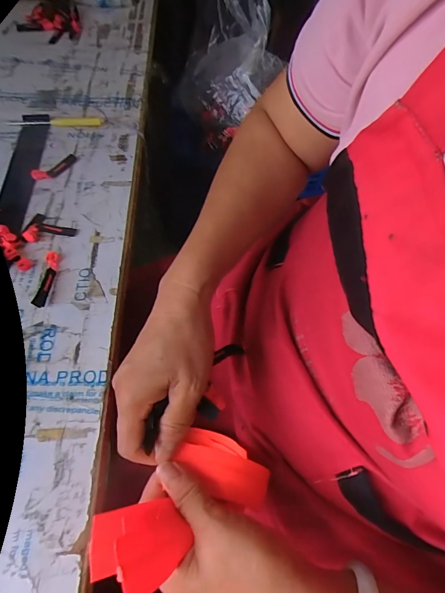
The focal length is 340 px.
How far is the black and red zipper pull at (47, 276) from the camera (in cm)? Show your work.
Endpoints: (55, 251), (37, 307)
Physical span: about 6.5 cm
Apparent span = sqrt((55 - 37)^2 + (307 - 251)^2) = 59 px
Distance from the camera = focal length * physical span / apparent span = 340 * 6.5 / 59 = 37.5 cm
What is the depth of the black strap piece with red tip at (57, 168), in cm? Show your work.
Endpoints: (32, 178), (77, 158)
Physical span: about 6.7 cm
Apparent span = sqrt((77 - 32)^2 + (178 - 158)^2) = 49 px
Distance from the camera = focal length * physical span / apparent span = 340 * 6.7 / 49 = 46.5 cm
